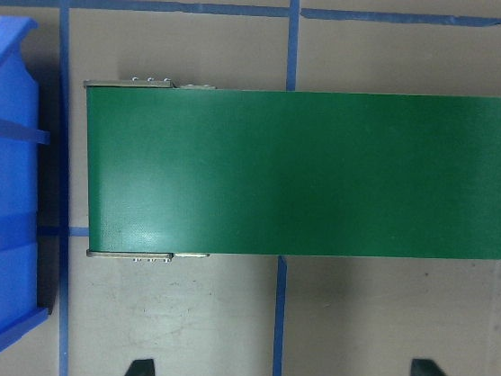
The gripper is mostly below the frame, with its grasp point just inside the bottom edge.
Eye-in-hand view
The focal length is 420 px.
The sideways correction needed to align the end effector with the blue bin @ (3,137) is 9.1 inches left.
The camera is separated from the blue bin @ (3,137) by 14.2 inches.
